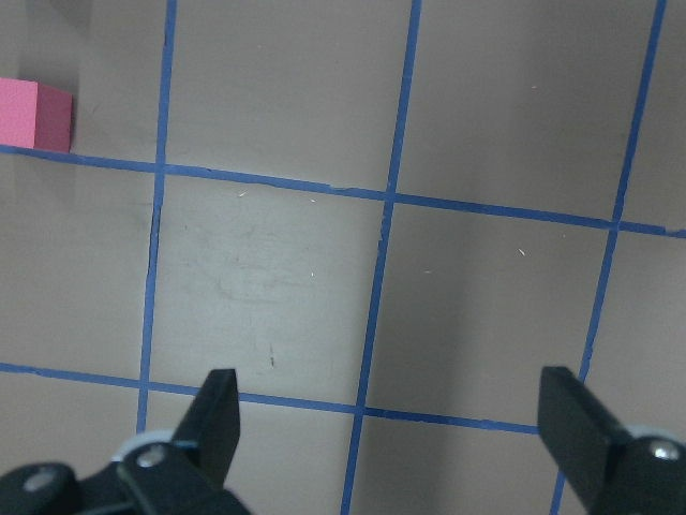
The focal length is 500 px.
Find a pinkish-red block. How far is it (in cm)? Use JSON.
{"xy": [34, 109], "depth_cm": 44.1}
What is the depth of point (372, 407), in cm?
54.0
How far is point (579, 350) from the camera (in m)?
0.541
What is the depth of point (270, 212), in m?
0.515
